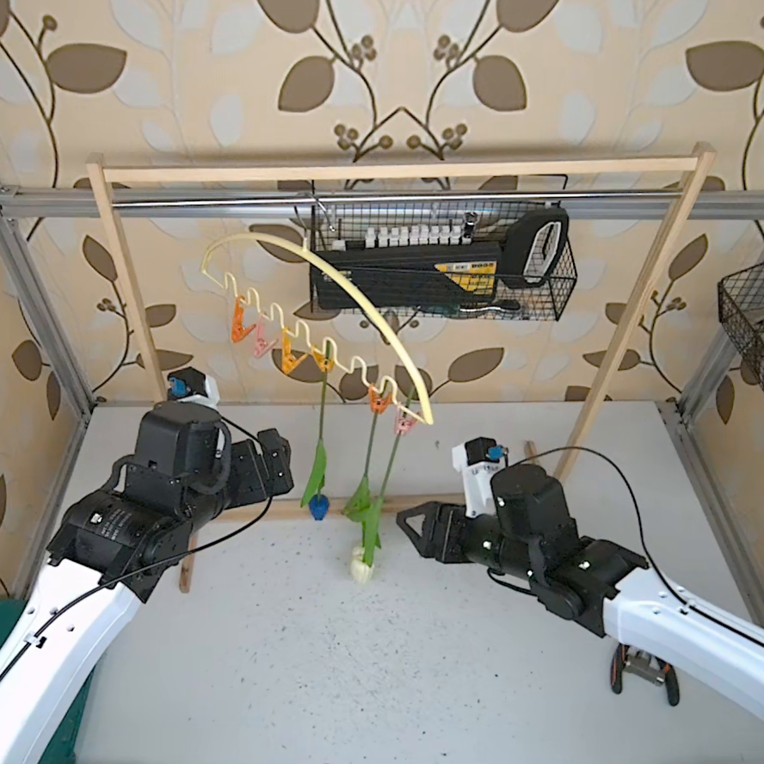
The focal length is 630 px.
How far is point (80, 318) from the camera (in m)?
1.12
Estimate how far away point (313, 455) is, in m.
0.94
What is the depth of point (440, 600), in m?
0.98
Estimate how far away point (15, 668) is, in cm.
42.6
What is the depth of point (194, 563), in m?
1.01
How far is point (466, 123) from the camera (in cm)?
86.4
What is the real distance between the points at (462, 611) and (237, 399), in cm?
59.3
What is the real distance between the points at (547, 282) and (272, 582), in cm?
62.4
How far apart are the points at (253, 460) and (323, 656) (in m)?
0.41
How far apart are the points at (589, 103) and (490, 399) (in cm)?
53.6
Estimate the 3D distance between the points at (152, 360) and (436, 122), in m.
0.50
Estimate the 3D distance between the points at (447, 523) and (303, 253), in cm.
34.1
